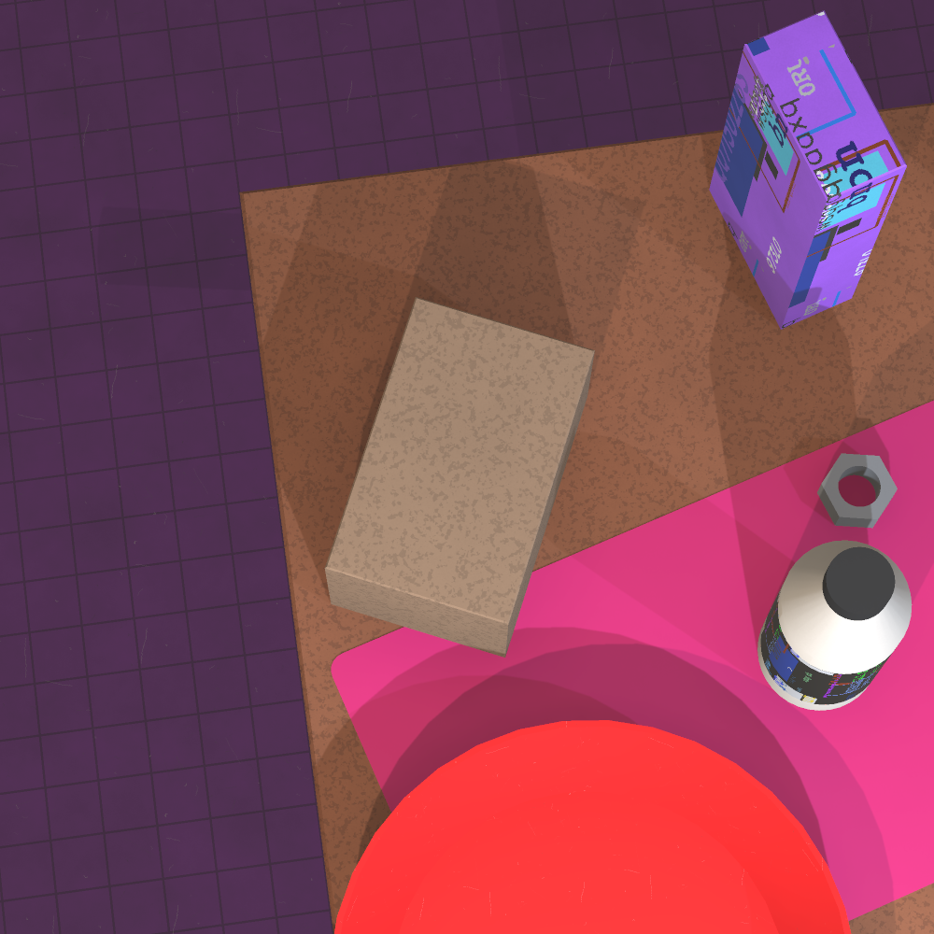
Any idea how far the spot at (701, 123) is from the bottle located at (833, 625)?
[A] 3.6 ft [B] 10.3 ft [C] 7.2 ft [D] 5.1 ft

A

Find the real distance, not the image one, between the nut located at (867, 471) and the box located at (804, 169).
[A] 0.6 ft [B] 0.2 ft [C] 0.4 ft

A

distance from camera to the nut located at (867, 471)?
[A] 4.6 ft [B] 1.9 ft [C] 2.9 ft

A

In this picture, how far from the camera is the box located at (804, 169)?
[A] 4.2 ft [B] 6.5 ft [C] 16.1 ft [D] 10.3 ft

A

